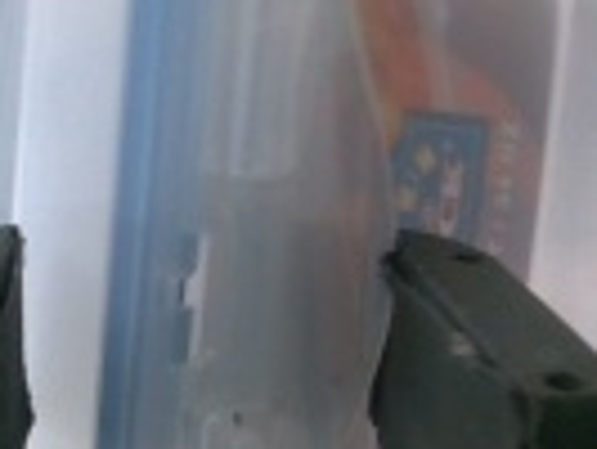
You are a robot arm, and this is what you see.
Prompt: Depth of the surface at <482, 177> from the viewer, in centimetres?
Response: 13.3 cm

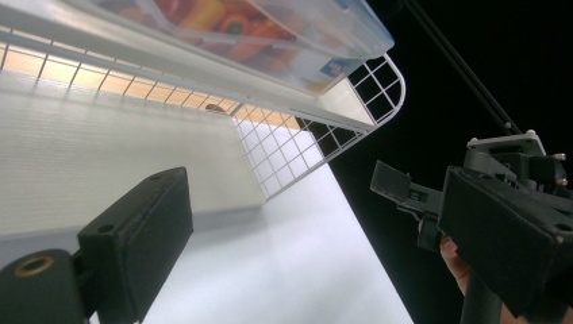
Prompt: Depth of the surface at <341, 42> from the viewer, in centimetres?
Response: 16.9 cm

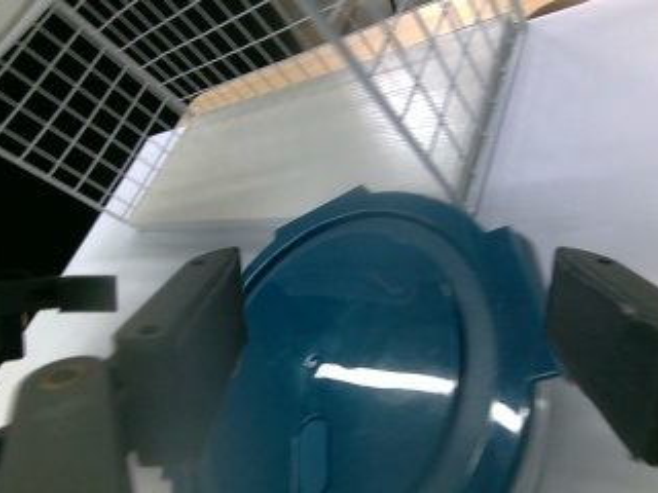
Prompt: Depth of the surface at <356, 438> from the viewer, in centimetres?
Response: 13.1 cm

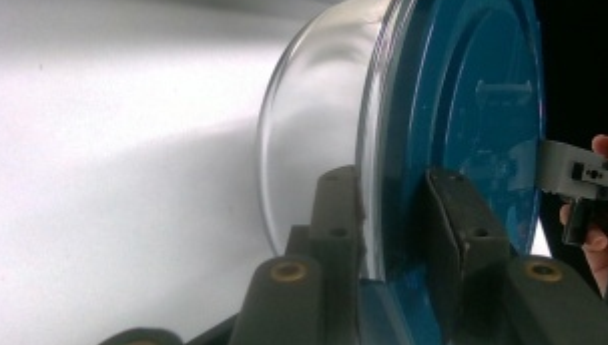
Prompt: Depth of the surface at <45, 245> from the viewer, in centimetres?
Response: 15.9 cm

